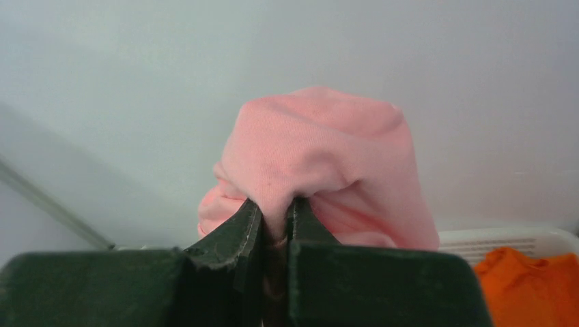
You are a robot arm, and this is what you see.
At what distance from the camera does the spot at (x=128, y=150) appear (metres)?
0.578 m
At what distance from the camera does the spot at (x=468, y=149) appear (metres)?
0.394 m
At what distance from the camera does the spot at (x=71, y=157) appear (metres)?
0.649 m
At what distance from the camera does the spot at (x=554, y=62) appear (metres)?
0.298 m
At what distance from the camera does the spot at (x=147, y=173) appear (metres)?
0.620 m
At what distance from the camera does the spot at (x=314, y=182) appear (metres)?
0.126 m
